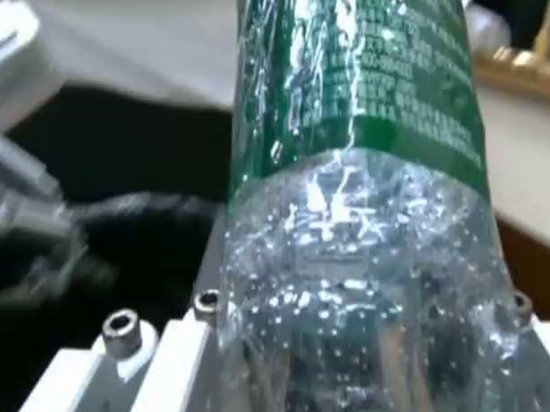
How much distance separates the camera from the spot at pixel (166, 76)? 23.8 in.
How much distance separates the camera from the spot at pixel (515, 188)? 24.1 in.
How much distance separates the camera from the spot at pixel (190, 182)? 27.1 in.
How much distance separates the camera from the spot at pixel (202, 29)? 23.9 in.
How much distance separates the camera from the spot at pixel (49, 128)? 23.4 in.
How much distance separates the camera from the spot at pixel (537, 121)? 22.9 in.
